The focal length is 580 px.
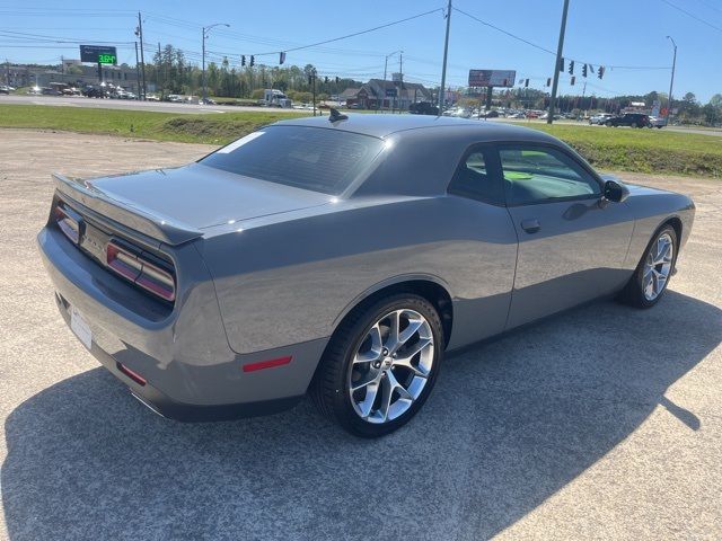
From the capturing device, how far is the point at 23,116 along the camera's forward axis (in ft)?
91.5

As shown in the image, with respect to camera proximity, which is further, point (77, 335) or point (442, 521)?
point (77, 335)

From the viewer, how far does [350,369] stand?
2623 millimetres

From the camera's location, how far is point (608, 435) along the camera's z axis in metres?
2.98

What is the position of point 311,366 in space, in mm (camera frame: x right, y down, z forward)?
(-212, 416, 2492)

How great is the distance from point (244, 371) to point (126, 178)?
1472mm

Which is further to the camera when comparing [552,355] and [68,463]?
[552,355]

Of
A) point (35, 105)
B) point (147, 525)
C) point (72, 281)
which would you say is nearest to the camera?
point (147, 525)

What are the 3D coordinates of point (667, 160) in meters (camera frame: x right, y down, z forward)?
(8.58, -3.08, 16.20)

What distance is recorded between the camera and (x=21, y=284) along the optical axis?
4.68m

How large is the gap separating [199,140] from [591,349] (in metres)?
19.9

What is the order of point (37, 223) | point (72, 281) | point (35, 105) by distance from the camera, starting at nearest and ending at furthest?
point (72, 281) < point (37, 223) < point (35, 105)

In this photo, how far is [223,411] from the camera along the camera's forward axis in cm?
233

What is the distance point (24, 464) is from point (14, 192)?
7.40 meters

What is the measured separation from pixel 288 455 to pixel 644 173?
15.5m

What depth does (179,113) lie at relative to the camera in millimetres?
36469

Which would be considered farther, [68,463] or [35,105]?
[35,105]

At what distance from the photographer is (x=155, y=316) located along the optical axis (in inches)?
87.6

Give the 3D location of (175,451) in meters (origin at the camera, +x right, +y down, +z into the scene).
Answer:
(-0.86, 0.84, 2.68)

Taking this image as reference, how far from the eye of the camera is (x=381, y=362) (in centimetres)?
282

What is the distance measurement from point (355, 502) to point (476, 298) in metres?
1.28

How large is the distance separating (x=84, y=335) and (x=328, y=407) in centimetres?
120

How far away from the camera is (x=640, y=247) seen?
175 inches
